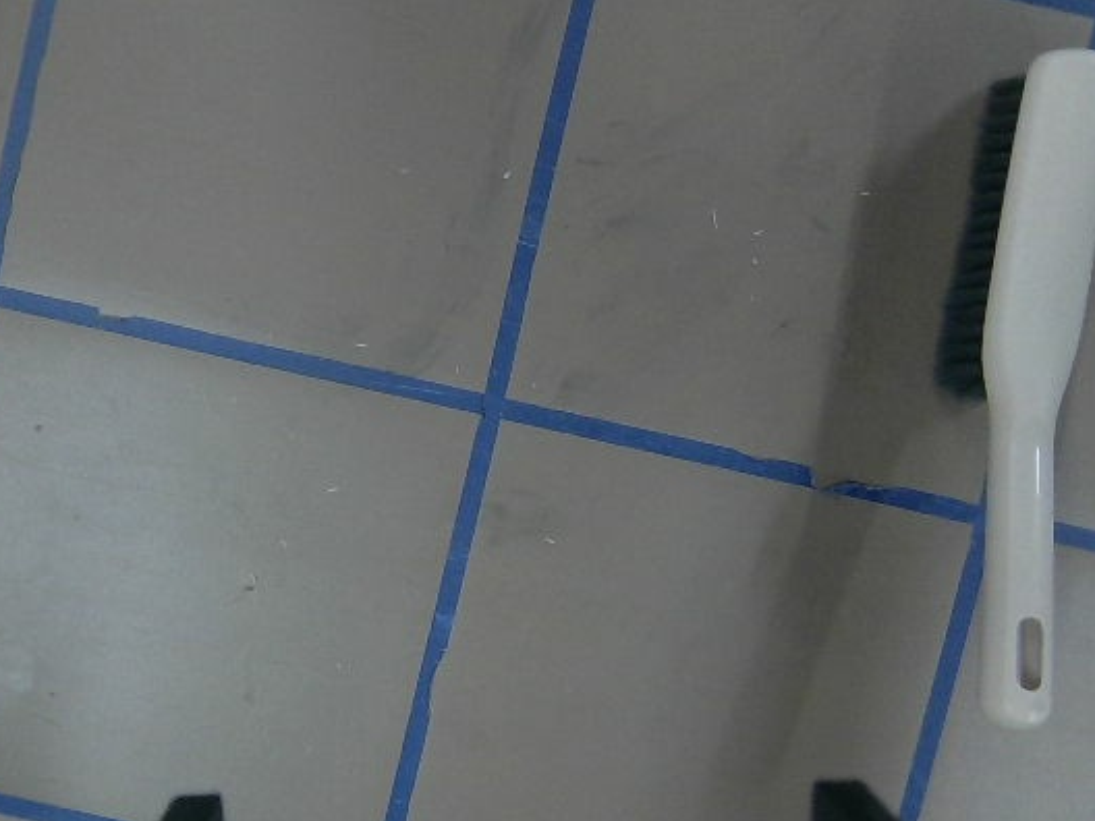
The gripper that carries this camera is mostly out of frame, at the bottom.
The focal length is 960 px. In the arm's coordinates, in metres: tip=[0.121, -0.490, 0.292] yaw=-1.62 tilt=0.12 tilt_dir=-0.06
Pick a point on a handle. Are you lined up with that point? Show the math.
Handle: pixel (1013, 687)
Spot straight below the gripper: (472, 594)
Gap right in the image ≈ 0.203 m
Gap up in the image ≈ -0.029 m
Image right, in the arm's axes = (cos(yaw), sin(yaw)) = (cos(-1.62), sin(-1.62)) = (-0.049, -0.999)
Image up, in the arm's axes = (-sin(yaw), cos(yaw)) = (0.999, -0.049)
Move = gap right · image right + gap up · image up = 0.203 · (-0.049, -0.999) + (-0.029) · (0.999, -0.049) = (-0.039, -0.201) m
New position = tip + move = (0.121, -0.490) + (-0.039, -0.201) = (0.082, -0.691) m
Distance to move = √((-0.039)² + (-0.201)²) = 0.205 m
Lined up (within 0.02 m)? 0.205 ≥ 0.02, so no
